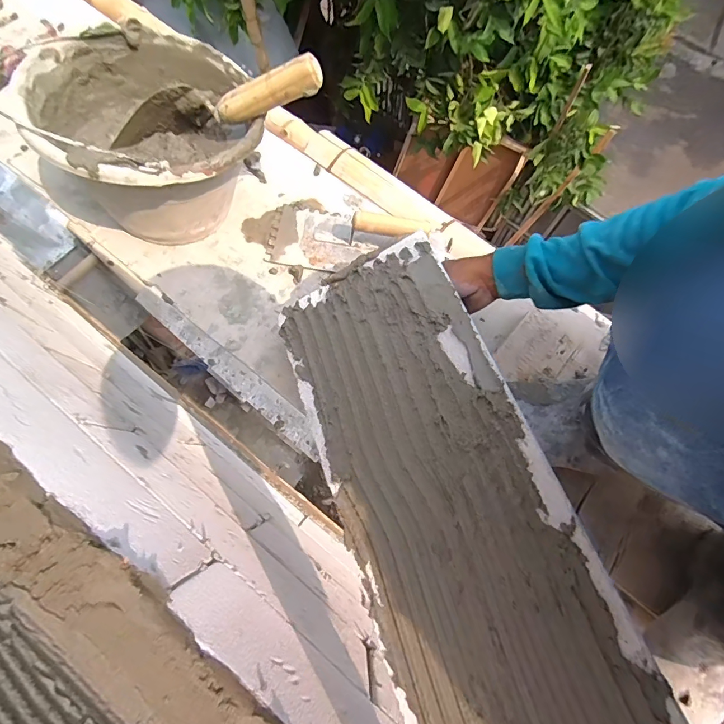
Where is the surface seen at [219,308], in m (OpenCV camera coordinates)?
(-0.190, -0.072, 0.554)

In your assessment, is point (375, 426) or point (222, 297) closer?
point (375, 426)

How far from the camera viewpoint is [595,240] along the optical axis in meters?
0.41

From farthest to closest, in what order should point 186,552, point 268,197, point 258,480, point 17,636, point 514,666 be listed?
point 258,480 → point 268,197 → point 186,552 → point 17,636 → point 514,666

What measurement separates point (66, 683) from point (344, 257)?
550 millimetres

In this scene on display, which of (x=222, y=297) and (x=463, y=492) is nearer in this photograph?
(x=463, y=492)

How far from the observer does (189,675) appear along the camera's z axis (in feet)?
1.24

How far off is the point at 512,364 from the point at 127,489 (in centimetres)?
56.5

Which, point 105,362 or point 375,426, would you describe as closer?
point 375,426

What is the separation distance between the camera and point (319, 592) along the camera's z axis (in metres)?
0.80

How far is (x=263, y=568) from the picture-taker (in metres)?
0.70

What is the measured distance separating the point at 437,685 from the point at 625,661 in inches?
5.54

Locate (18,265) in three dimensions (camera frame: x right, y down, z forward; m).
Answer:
(-1.165, -0.328, 1.411)

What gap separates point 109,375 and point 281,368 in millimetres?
763

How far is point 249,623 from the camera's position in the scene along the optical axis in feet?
1.67

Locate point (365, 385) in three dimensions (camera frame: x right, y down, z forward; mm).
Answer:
(3, 24, 428)

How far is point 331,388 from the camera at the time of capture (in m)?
0.44

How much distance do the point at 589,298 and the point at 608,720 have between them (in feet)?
1.18

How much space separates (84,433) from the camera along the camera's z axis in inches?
25.31

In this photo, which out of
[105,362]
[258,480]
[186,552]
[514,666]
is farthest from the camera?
[258,480]

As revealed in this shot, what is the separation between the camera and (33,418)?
1.836 feet

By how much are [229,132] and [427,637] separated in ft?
1.93

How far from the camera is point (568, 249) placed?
1.404 ft
